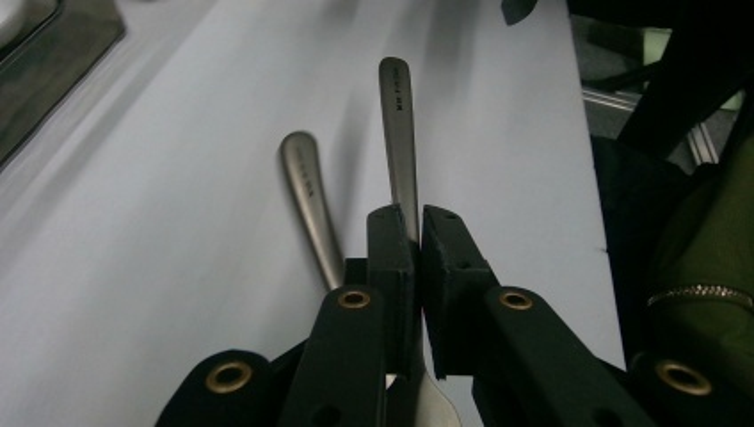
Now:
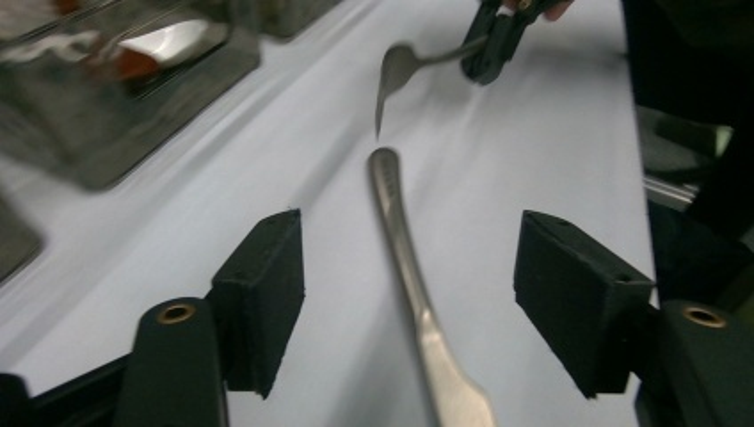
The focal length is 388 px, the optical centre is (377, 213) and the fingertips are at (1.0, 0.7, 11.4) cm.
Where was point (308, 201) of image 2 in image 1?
[210, 217]
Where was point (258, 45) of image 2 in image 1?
[116, 6]
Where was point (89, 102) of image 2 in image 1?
out of view
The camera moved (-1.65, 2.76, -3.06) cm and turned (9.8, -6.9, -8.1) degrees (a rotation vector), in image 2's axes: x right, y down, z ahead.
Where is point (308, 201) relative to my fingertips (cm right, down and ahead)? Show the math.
Same point in image 1: (210, 217)
Lens distortion: small
Without the rotation = (210, 217) rotated by (-9.8, 6.9, 8.1) degrees = (258, 263)
Shift in y = 263 - 201 = 62 px
Pixels from centre = 263 - 213 = 50 px
Depth = (focal length * move down - pixels from centre * move ahead) / shift = (388 * 2.76 - 50 * (-3.06)) / 62 = (1070.88 - (-153)) / 62 = 1223.88 / 62 = 19.7 cm
Right of the camera = (x - centre x) * depth / focal length = (308 - 377) * 19.7 / 388 = -3.5 cm
Down from the camera = (y - centre y) * depth / focal length = (201 - 213) * 19.7 / 388 = -0.6 cm
Offset = (right, down, depth) - fingertips = (-3.5, -0.6, 19.7) - (1.0, 0.7, 11.4) = (-4.5, -1.3, 8.3) cm
If I closed now, would that point be between the fingertips? no
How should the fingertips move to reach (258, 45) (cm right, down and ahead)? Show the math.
Same point in image 1: (116, 6)
Lens distortion: small
Without the rotation = (116, 6) rotated by (-9.8, 6.9, 8.1) degrees = (217, 68)
Shift in x = 217 - 258 = -41 px
Pixels from centre = 217 - 377 = -160 px
Depth = (focal length * move right - pixels from centre * move ahead) / shift = (388 * (-1.65) - (-160) * (-3.06)) / (-41) = (-640.2 - 489.6) / (-41) = -1129.8 / (-41) = 27.6 cm
Right of the camera ≈ -8.5 cm
Down from the camera ≈ -12.1 cm
Offset = (right, down, depth) - fingertips = (-8.5, -12.1, 27.6) - (1.0, 0.7, 11.4) = (-9.5, -12.8, 16.2) cm
If I closed now, would that point be between the fingertips? no
